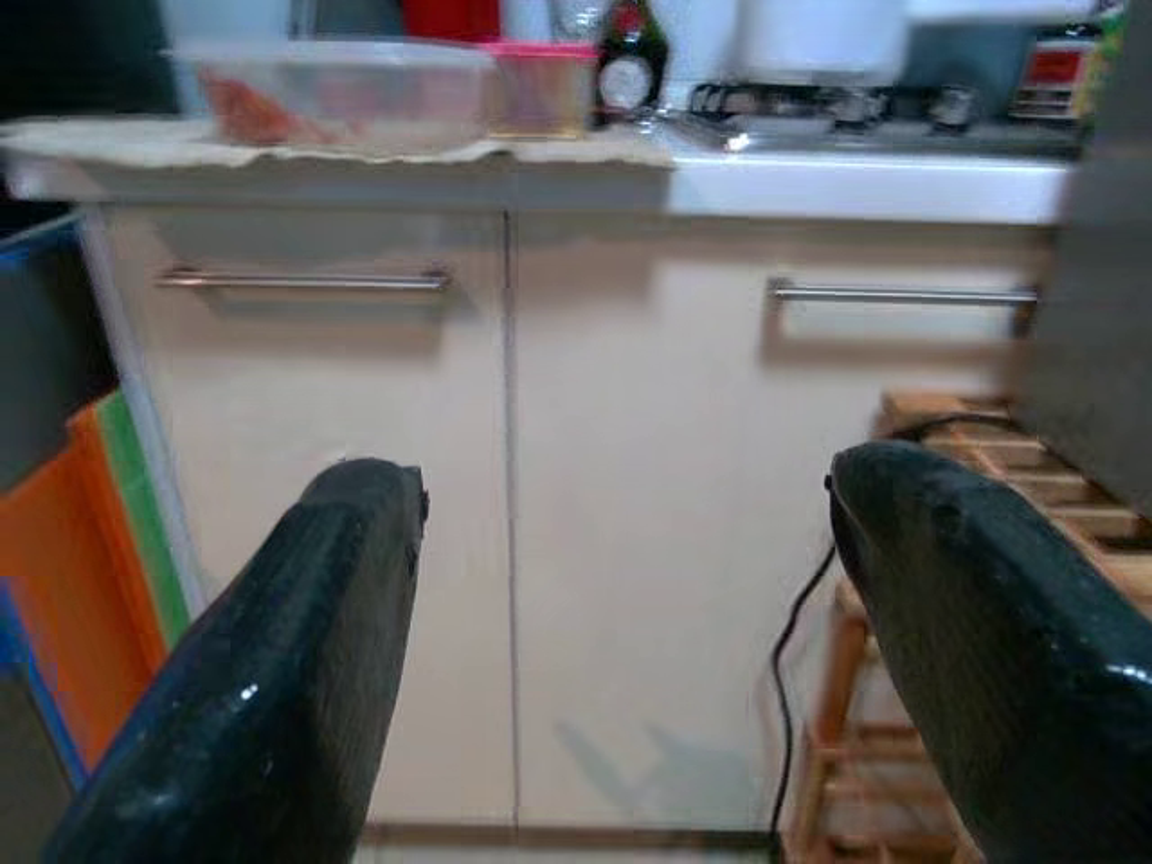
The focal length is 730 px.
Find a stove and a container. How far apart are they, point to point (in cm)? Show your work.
Stove: at (861, 116), depth ≈ 56.2 cm
Container: at (366, 98), depth ≈ 45.8 cm
Difference in the image plane ≈ 35.4 cm
Depth difference = 56.2 − 45.8 = 10.4 cm
Straight-line distance = √(difference in the image plane² + depth difference²) = √(35.4² + 10.4²) = 36.9 cm
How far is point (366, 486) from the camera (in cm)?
8.5
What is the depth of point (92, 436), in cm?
59.5
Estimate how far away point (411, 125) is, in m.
0.47
